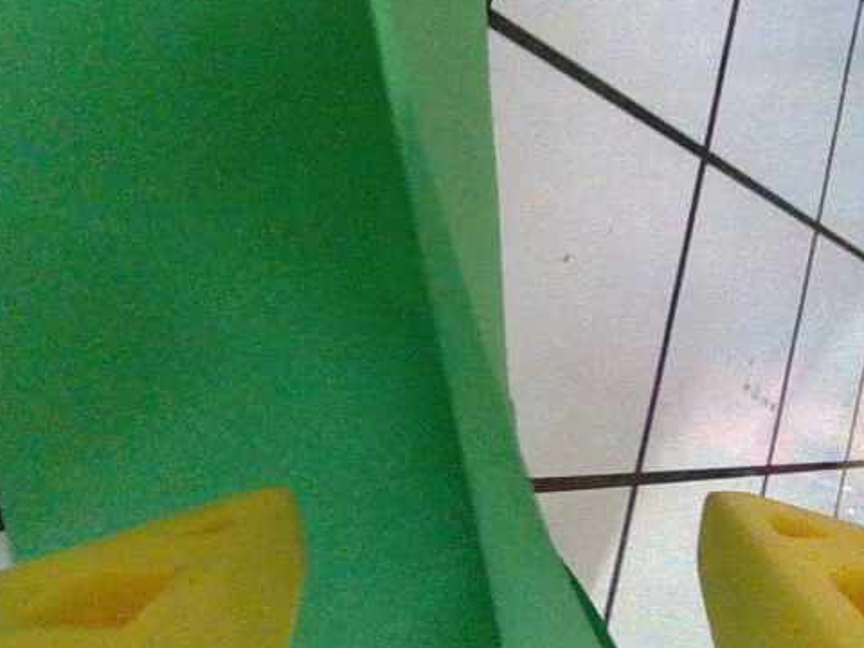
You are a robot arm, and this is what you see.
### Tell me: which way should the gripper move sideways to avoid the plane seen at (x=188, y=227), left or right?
right

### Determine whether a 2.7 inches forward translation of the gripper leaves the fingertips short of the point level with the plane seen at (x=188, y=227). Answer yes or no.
No

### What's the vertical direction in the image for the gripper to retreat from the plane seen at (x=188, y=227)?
down

